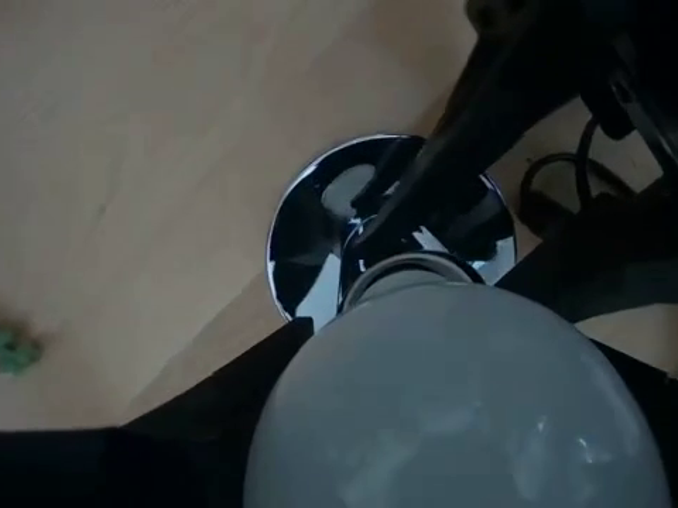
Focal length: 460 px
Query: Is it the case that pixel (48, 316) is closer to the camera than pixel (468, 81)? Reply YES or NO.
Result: NO
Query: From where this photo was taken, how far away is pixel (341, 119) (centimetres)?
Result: Around 18.9cm
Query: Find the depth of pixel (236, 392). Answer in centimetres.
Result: Around 7.1cm
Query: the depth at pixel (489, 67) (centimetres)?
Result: Around 10.7cm
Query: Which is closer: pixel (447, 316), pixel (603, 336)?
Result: Pixel (447, 316)
